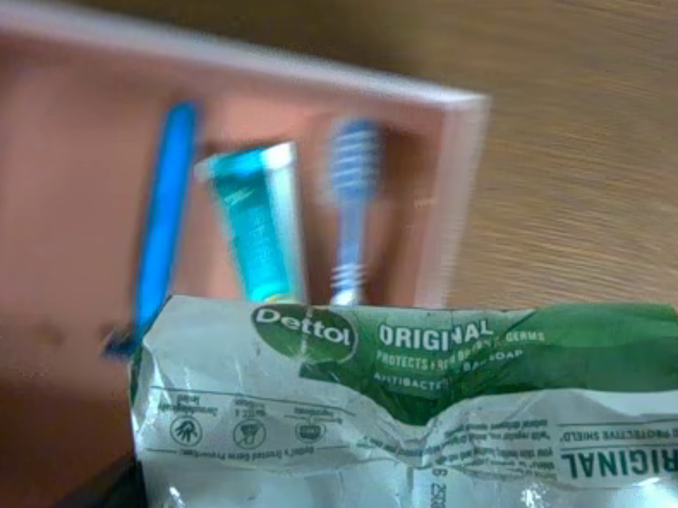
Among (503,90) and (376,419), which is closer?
(376,419)

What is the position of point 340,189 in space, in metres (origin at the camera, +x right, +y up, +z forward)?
(0.001, 0.026, 0.230)

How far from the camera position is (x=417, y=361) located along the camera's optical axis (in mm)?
80

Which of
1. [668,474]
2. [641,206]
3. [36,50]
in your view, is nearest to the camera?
[668,474]

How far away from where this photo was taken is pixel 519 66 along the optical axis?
0.230 m

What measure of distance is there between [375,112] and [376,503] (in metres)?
0.187

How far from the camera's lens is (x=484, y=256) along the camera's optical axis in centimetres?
23.9

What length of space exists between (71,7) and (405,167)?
0.161m

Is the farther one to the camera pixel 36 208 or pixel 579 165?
pixel 36 208

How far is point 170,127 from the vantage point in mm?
241

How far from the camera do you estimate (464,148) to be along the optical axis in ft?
0.774

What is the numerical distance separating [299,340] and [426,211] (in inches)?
6.60

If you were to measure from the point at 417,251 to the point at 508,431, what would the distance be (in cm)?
17.1

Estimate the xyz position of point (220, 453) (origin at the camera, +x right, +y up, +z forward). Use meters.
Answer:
(-0.016, -0.028, 0.079)

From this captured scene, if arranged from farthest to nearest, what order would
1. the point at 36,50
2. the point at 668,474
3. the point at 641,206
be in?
the point at 36,50 → the point at 641,206 → the point at 668,474

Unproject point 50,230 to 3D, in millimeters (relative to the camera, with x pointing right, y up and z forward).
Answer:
(-130, 10, 262)

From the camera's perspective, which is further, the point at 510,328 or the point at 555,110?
the point at 555,110

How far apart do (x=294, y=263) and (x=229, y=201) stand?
38 millimetres

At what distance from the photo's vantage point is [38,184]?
261 millimetres

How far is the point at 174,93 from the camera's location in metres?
0.249

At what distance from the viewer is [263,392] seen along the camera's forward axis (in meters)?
0.078

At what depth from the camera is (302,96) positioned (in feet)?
0.793

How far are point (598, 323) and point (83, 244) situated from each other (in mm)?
238
